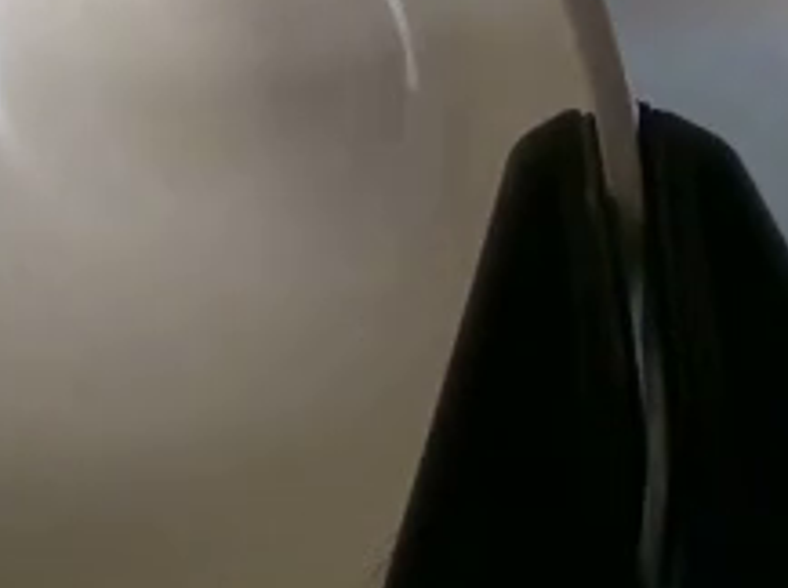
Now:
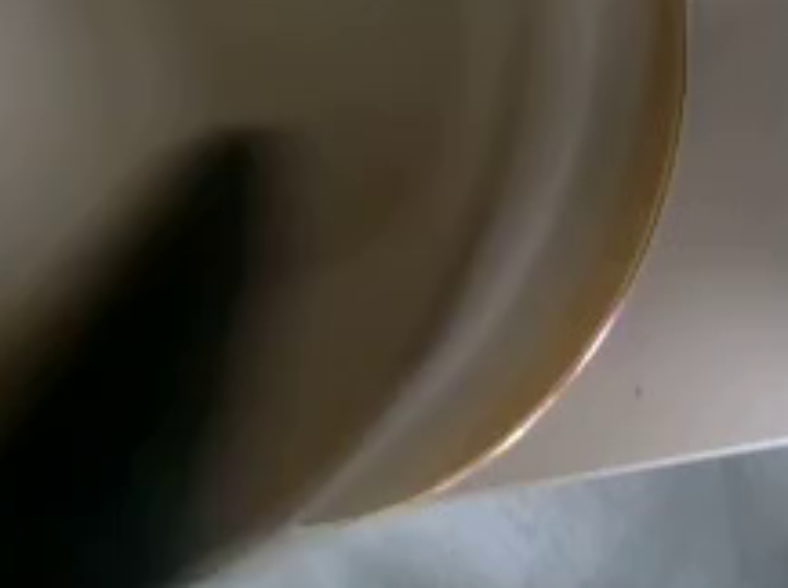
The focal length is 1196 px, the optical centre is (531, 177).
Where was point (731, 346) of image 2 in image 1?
out of view
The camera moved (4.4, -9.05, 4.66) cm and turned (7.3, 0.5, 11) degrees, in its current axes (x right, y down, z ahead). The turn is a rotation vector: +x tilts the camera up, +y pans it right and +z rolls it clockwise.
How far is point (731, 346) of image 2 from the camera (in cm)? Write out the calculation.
Match in image 1: out of view, so can't triangulate
Estimated depth ≈ 19.5 cm
